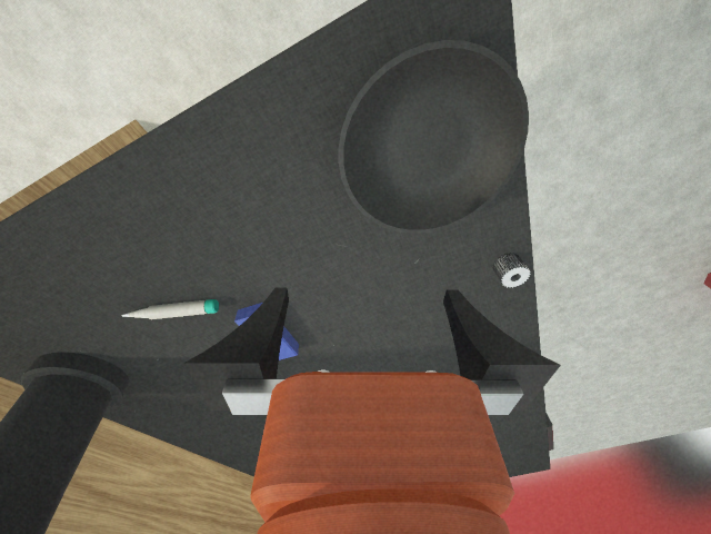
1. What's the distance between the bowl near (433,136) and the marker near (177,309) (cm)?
That's roughly 25.0 cm.
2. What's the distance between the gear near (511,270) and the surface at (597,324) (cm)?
That's roughly 212.2 cm.
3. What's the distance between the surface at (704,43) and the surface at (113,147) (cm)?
That's roughly 176.7 cm.
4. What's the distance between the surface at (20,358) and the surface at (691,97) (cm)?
That's roughly 177.2 cm.
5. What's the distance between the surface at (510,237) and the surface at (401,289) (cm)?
That's roughly 10.2 cm.
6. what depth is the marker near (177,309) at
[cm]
The marker near (177,309) sits about 26.9 cm away.
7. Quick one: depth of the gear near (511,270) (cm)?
Looks like 25.4 cm.
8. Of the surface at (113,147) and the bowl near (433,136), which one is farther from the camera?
The surface at (113,147) is deeper.
